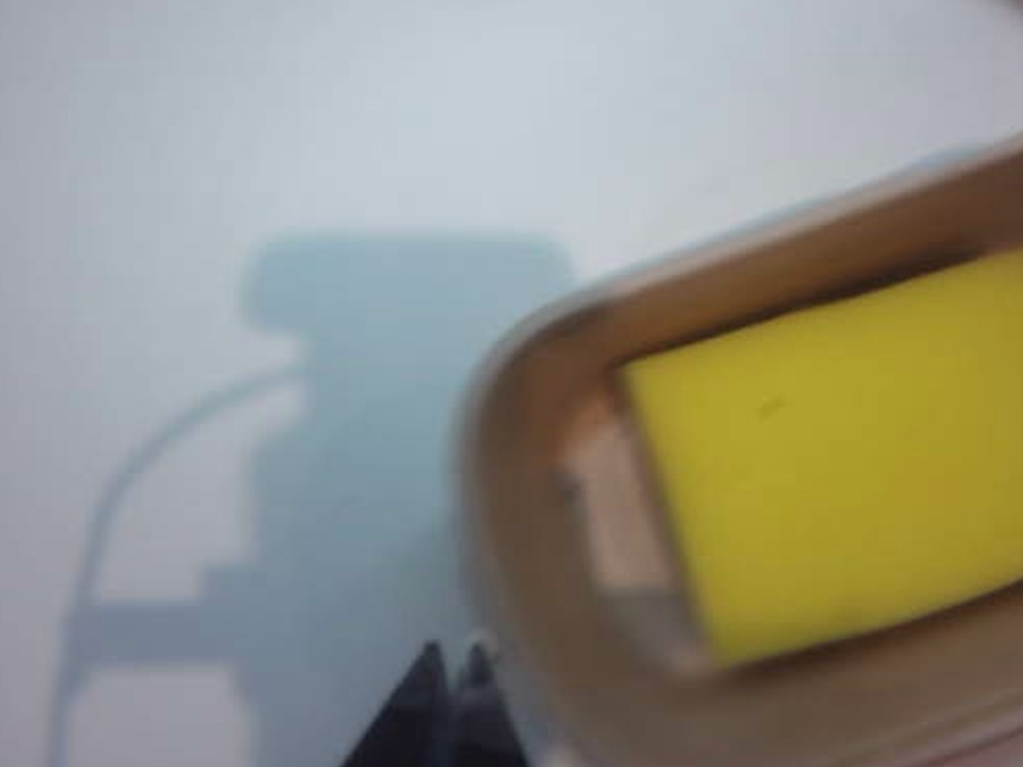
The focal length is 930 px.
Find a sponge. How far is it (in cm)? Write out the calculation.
Pixel: (877, 457)
Opposite edges: (839, 301), (934, 608)
Apparent span = sqrt((934 - 839)^2 + (608 - 301)^2) = 321 px
True span ≈ 7.1 cm
Distance from the camera = focal length * true span / apparent span = 930 * 7.1 / 321 = 20.6 cm
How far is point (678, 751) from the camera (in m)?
0.234
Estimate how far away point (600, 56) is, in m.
0.262
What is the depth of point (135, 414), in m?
0.259
